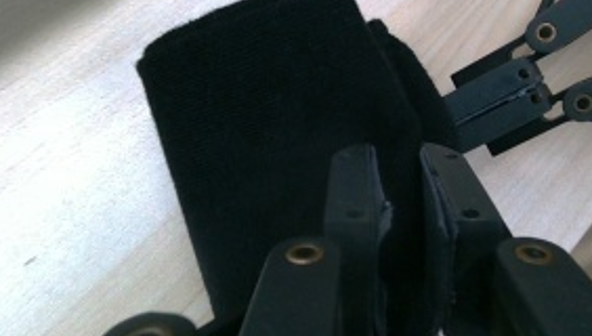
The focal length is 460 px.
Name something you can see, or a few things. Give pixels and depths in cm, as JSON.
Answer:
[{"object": "black knit cloth", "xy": [263, 131], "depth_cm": 10.1}]

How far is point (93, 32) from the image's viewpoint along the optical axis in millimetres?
140

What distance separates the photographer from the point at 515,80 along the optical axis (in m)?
0.123

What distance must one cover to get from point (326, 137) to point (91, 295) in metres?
0.084

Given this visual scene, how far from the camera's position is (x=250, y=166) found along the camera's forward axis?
10.2cm

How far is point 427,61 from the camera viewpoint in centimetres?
15.6

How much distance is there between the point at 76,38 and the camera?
0.139 metres

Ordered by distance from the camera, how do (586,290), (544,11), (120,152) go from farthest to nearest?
(120,152) → (544,11) → (586,290)

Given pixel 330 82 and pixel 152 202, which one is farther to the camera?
pixel 152 202

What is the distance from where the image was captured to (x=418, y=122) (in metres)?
0.107

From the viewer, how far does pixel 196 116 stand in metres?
0.103

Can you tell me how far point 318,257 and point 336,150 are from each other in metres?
0.036

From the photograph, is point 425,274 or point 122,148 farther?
point 122,148

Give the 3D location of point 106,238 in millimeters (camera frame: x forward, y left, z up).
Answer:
(137, 53, -20)

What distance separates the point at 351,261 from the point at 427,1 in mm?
119

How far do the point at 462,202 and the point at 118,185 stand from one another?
101 millimetres

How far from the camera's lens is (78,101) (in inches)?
5.44

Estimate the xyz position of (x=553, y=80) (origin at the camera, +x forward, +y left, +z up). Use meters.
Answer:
(0.162, -0.098, 0.033)
